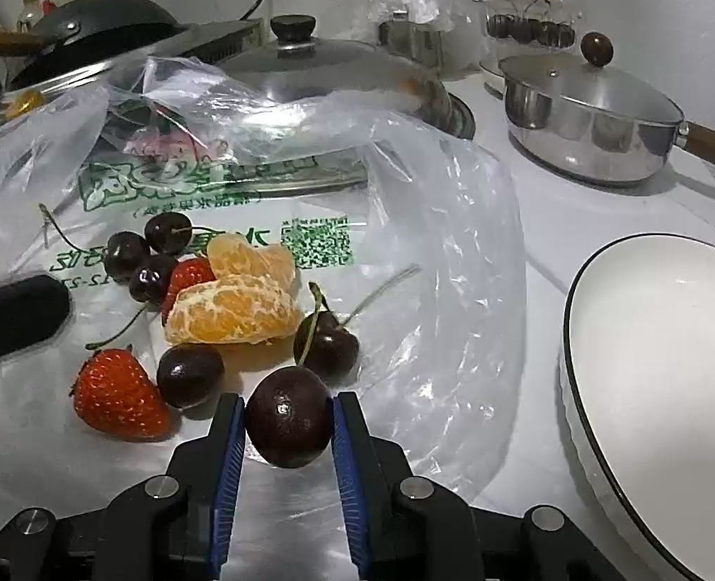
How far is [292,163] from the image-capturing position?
0.869 ft

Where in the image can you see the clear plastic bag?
(449, 224)

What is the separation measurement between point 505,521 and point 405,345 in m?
0.09

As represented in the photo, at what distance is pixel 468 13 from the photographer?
1.579 feet

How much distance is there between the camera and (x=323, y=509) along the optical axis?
0.13m

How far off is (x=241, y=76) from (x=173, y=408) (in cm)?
29.3

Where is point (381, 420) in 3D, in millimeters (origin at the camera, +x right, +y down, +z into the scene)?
(9, 46, 150)

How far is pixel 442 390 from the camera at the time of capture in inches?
5.72

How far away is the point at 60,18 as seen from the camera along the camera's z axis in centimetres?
40.5

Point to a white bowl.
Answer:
(704, 429)

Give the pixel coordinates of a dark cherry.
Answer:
(291,417)

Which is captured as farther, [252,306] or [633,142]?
[633,142]

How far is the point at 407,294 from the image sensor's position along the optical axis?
7.22 inches

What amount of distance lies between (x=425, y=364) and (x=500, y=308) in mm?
33

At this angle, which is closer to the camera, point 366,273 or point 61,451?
point 61,451

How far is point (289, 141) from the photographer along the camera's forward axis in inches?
9.70

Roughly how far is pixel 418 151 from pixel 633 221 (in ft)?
0.58

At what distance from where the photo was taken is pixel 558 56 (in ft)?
1.05

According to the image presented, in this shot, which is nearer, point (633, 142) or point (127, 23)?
point (633, 142)

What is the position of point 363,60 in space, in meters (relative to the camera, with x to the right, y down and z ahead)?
(0.011, -0.199, 0.343)
